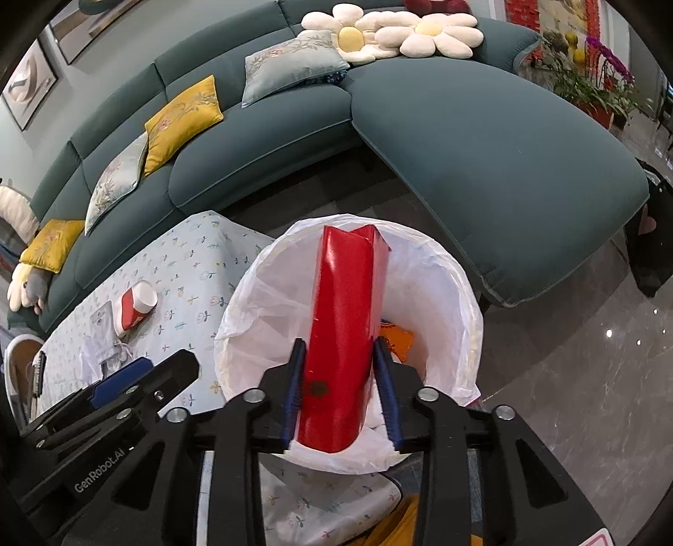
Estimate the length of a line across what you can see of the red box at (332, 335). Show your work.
Real size: about 2.7 cm
Opposite edges: (309, 332), (374, 342)
Size in the image = sqrt((374 - 309)^2 + (342 - 332)^2) = 66 px
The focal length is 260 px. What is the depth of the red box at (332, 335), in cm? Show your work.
Depth = focal length * real size / size in the image = 260 * 2.7 / 66 = 10.6 cm
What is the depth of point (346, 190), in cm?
100.9
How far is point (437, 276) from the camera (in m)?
0.250
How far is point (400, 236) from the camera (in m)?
0.263
